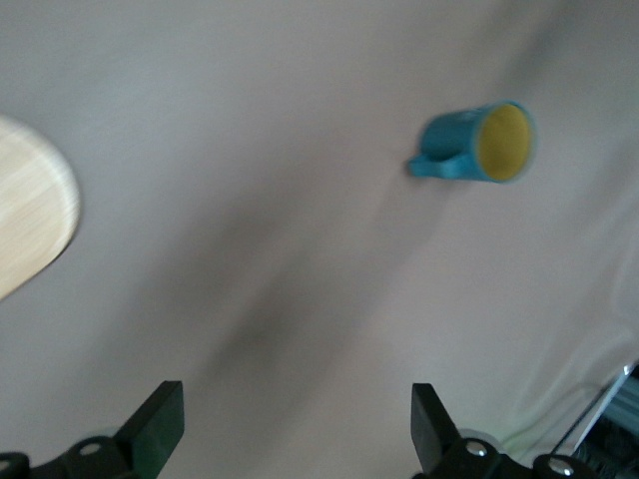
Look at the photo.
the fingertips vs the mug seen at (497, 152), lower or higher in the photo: Lower.
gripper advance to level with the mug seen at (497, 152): 0.269m.
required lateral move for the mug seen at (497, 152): Right.
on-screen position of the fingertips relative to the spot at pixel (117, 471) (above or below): Above.
